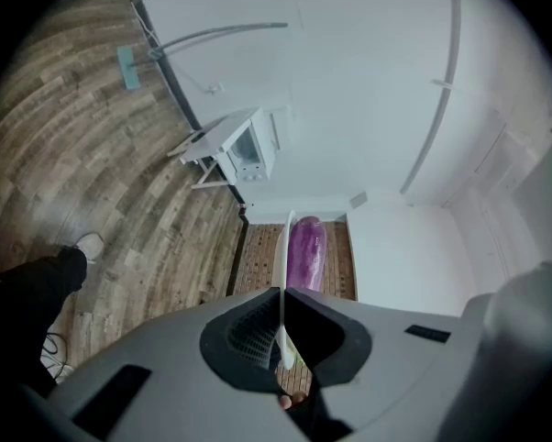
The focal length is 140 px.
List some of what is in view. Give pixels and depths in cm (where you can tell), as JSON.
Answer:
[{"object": "plate", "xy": [283, 252]}, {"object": "microwave", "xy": [250, 149], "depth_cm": 101.0}, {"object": "eggplant", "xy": [306, 251], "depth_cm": 14.3}]

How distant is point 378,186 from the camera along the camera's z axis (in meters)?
1.328

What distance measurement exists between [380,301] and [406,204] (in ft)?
4.091

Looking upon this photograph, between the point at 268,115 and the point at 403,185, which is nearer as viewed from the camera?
the point at 268,115

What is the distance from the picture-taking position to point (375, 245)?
1.289 meters

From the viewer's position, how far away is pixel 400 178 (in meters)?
1.168

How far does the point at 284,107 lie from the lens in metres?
0.839

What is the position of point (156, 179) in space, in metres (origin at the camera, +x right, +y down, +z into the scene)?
(-0.823, -0.286, 0.762)

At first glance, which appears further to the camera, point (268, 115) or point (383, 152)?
point (383, 152)

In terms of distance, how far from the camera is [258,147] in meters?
0.807

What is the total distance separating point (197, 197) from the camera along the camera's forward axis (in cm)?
115.9

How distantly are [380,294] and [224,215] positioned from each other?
1851 mm

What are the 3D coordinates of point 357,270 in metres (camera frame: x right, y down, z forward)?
(0.805, 0.500, 1.214)

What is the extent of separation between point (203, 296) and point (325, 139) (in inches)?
70.82

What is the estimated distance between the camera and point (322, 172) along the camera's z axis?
1.307 m

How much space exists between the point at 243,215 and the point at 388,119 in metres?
1.852

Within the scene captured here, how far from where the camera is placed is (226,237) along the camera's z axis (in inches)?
63.03

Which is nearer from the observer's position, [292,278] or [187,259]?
[292,278]
